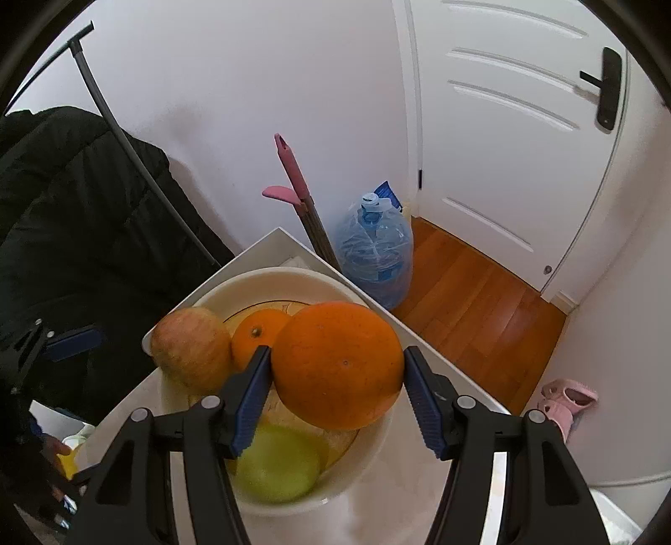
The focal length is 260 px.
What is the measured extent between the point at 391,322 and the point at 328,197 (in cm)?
78.8

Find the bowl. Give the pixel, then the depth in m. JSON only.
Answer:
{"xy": [369, 452], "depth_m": 0.129}

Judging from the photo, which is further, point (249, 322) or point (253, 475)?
point (249, 322)

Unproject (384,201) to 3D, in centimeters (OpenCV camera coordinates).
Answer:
(14.7, -26.1, 74.7)

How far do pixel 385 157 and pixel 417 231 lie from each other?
1.446 feet

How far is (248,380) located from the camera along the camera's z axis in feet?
0.286

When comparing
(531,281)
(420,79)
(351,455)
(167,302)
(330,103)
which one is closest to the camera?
(351,455)

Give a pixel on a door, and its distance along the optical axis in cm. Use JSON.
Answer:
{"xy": [516, 125], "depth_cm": 56.1}

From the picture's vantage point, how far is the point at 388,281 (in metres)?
0.844

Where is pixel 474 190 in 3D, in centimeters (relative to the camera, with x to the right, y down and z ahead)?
(57.2, -39.7, 90.1)

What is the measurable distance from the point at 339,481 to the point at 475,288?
1076mm

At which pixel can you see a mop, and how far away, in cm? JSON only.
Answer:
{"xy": [293, 180], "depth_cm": 35.9}

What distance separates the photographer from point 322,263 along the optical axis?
0.697ft

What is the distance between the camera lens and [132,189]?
33.5 centimetres

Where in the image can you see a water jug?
[375, 251]

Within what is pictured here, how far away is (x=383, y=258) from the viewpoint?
757 millimetres

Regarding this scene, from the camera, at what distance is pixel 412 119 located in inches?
33.96

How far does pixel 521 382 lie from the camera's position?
0.747 meters

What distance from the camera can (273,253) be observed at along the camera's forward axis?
25.4 cm

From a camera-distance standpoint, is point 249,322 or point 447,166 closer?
point 249,322

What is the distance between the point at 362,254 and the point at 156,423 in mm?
737
